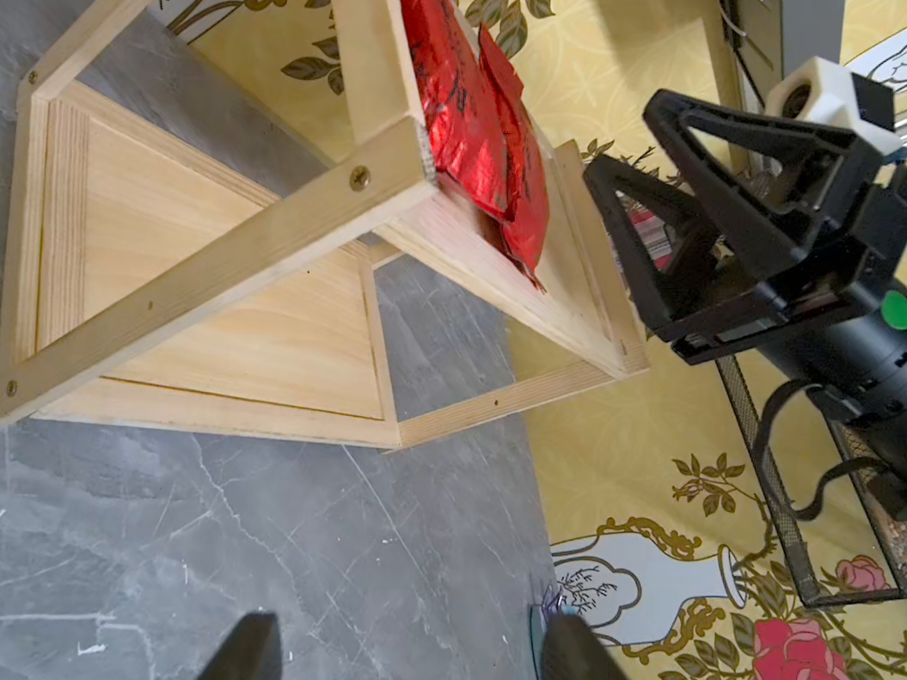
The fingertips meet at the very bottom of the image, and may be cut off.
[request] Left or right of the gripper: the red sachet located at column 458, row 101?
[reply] right
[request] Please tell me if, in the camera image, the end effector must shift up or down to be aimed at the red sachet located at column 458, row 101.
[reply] up
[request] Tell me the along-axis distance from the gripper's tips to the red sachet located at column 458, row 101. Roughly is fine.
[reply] 5 inches
